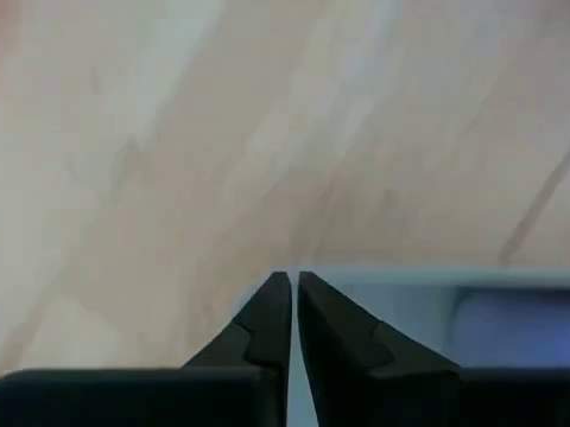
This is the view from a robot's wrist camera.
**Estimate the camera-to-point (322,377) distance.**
8.1 centimetres

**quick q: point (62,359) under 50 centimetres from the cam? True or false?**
true

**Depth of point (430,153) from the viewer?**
20.0 centimetres

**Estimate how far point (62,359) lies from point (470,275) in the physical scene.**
22.2 centimetres

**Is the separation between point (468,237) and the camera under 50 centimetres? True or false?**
true

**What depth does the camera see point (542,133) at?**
20.0 centimetres

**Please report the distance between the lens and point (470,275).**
20.3 centimetres

